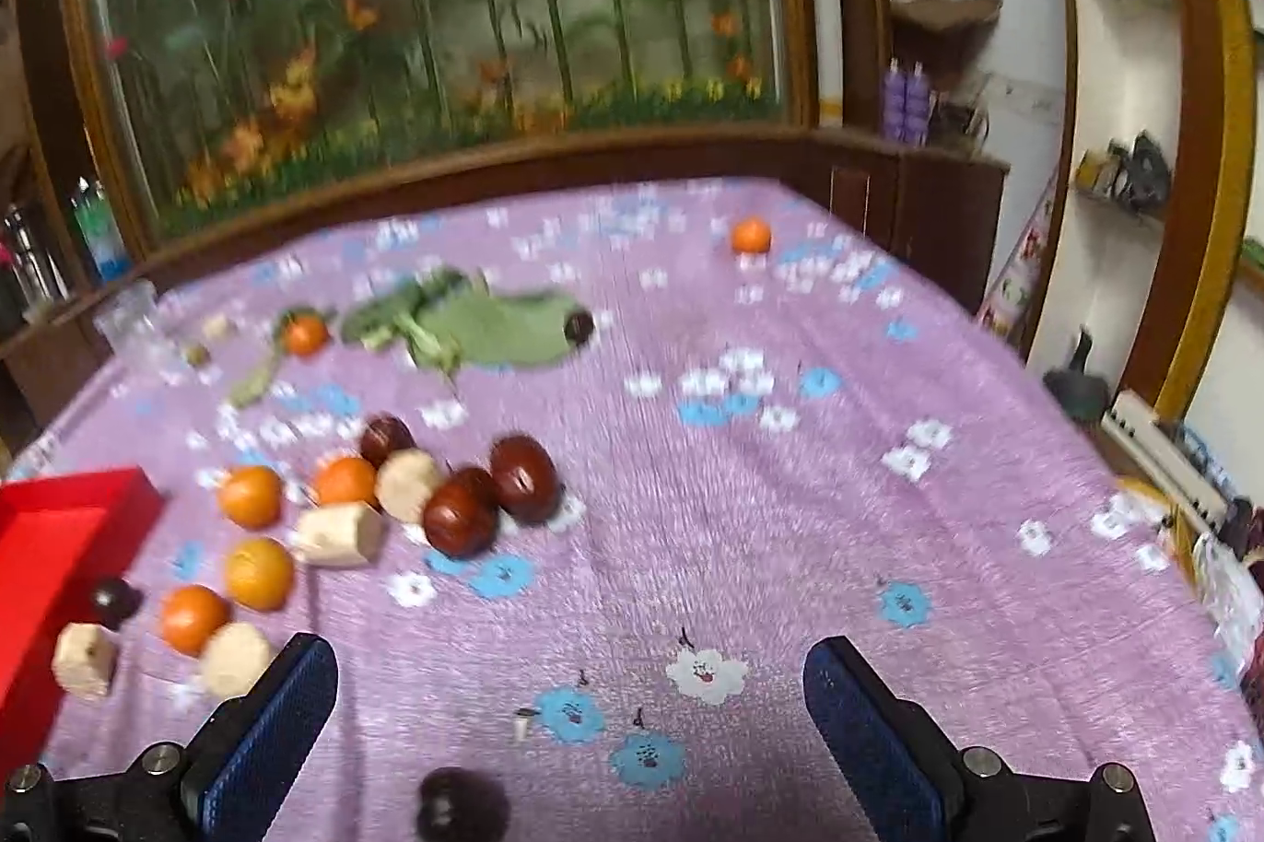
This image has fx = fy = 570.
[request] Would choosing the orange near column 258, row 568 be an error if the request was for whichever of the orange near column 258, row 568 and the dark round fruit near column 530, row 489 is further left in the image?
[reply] No
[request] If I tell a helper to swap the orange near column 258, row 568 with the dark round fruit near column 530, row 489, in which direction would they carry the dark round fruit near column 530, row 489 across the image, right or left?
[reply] Left
